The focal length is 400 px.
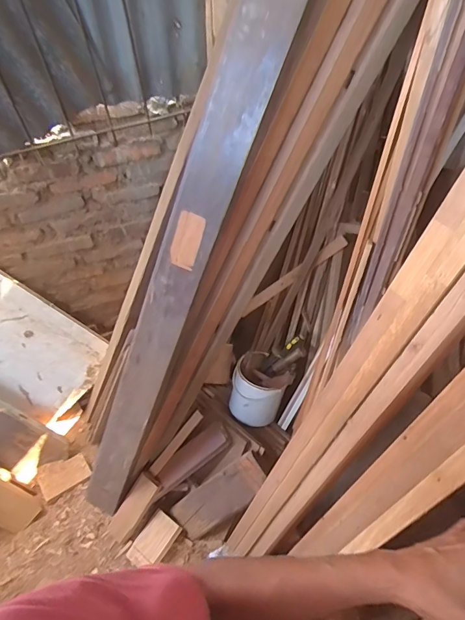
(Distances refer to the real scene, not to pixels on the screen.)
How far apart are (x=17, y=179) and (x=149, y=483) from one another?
1.008m

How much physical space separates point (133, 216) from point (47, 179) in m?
0.286

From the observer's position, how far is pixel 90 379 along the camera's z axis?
1.538 metres

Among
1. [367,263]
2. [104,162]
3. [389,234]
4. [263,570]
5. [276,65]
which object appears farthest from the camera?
[104,162]

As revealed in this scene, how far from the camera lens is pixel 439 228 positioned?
55.8 centimetres

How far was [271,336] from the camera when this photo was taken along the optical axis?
4.602ft

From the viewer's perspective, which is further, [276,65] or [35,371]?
[35,371]

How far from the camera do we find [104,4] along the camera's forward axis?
34.74 inches

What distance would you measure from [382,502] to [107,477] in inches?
34.52

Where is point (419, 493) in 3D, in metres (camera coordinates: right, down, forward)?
(0.298, 0.293, 0.638)

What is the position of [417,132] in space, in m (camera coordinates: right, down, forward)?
(0.339, -0.324, 0.731)

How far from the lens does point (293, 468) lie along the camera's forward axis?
0.947 metres

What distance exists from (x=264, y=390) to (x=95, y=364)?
66.3 centimetres

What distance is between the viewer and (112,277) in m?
1.450

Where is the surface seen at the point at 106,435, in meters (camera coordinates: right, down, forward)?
(-0.377, 0.377, 1.200)

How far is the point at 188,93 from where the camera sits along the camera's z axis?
1089mm

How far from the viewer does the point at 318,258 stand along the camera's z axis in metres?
1.224

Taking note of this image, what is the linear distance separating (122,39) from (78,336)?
91.6 centimetres

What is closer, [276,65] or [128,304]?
[276,65]

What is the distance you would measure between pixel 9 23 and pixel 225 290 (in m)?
0.749

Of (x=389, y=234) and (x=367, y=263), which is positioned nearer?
(x=389, y=234)

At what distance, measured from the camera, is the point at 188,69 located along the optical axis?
103.9 centimetres

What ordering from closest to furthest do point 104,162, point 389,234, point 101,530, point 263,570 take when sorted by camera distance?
point 263,570 < point 389,234 < point 104,162 < point 101,530
